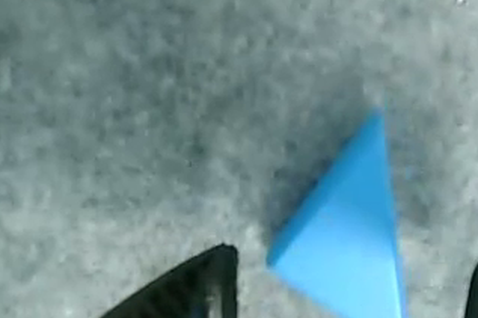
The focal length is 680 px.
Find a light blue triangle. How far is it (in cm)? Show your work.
Pixel: (352, 237)
Edge pixels: (270, 248), (396, 233)
Size in pixels = sqrt((396 - 270)^2 + (248 - 233)^2) = 127 px
Physical size: about 2.4 cm
Depth = focal length * physical size / size in pixels = 680 * 2.4 / 127 = 12.9 cm
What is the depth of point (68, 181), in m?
0.131
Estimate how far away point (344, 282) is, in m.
0.125
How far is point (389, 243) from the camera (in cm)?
12.3
